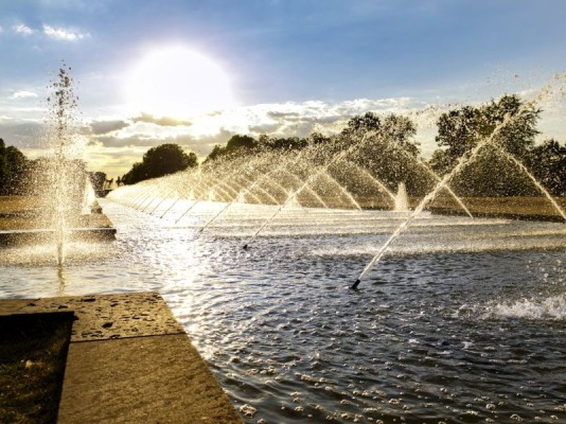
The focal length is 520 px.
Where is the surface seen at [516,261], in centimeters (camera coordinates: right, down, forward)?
(549, 116, 1225)

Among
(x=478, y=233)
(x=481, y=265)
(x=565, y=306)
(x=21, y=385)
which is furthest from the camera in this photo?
(x=478, y=233)

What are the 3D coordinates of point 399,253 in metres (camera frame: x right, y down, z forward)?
(3.04, 1.07, 13.54)

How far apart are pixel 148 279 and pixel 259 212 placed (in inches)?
1009

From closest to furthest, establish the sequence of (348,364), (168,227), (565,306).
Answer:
(348,364) → (565,306) → (168,227)

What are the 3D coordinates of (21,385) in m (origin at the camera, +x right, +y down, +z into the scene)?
(-2.11, 1.40, 4.20)

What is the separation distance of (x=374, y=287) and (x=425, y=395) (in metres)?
4.54

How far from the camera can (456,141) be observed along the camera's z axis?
76000mm

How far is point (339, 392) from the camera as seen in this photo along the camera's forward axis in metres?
4.54

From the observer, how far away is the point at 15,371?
178 inches

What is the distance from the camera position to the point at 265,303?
7781 mm

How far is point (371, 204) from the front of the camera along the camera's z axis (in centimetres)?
4547

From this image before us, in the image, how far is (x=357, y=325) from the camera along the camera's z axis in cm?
662

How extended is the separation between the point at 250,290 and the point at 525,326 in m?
4.21

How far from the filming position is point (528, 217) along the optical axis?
26.1 m

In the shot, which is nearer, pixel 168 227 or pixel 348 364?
pixel 348 364

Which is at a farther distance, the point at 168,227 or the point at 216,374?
the point at 168,227

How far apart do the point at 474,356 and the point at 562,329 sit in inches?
72.2

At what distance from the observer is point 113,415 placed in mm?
3338

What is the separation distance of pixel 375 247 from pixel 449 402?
10670mm

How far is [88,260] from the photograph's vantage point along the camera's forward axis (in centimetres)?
1220

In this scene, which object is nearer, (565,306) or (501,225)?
(565,306)

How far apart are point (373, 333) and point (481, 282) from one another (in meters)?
4.22
